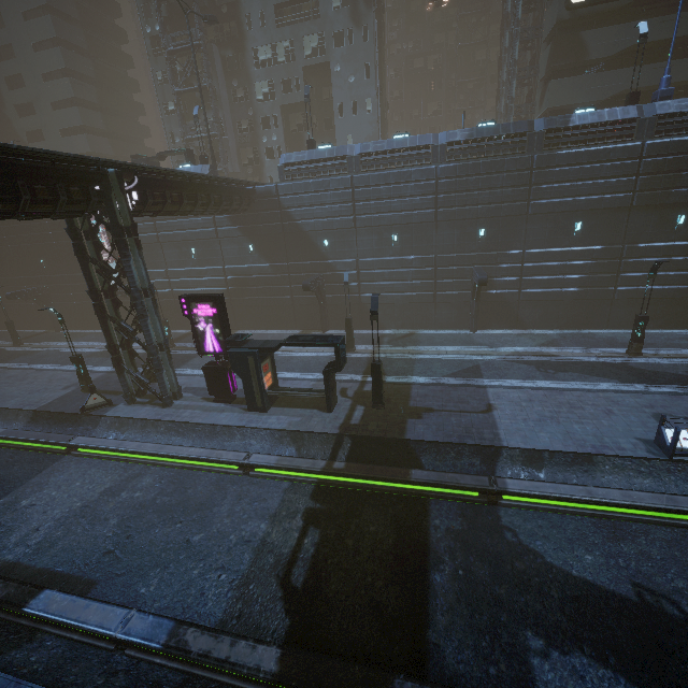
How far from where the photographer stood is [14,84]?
44.4 m

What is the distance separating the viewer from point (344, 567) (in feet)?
35.4

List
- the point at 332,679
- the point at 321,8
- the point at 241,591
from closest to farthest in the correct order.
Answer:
the point at 332,679 → the point at 241,591 → the point at 321,8

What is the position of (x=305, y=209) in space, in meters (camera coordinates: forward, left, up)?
(26.72, 2.96, 10.48)

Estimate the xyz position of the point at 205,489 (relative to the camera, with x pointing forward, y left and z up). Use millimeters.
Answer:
(14469, 5810, -6127)

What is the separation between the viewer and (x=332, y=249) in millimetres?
27578

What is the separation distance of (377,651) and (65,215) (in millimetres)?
19038

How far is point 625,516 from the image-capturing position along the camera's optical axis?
451 inches

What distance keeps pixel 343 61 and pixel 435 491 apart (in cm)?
4050

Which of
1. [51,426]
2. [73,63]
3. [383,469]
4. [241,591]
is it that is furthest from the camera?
[73,63]

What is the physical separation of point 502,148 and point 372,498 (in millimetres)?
23094

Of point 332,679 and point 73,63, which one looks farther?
point 73,63

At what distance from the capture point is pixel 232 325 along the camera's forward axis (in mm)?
32312

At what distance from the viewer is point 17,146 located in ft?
35.9

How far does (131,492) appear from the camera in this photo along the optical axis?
576 inches

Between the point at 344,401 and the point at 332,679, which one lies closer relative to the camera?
the point at 332,679

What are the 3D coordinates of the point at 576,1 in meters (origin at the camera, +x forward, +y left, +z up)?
(27.25, -18.44, 27.12)

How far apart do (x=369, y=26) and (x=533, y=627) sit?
148 feet

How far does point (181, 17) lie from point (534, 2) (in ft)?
117

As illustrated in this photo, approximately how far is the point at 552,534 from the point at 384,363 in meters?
12.9

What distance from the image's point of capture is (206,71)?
35.4 metres

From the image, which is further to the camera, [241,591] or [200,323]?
[200,323]

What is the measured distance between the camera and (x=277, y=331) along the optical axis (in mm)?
30844
